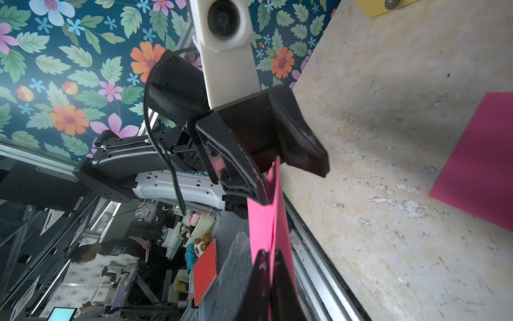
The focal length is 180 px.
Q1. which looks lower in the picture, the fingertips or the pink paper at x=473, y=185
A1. The fingertips.

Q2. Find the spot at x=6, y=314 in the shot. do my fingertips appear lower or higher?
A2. Higher.

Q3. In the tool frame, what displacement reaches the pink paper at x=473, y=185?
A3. Right by 243 mm, down by 35 mm, forward by 113 mm.

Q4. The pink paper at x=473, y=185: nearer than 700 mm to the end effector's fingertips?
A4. Yes.

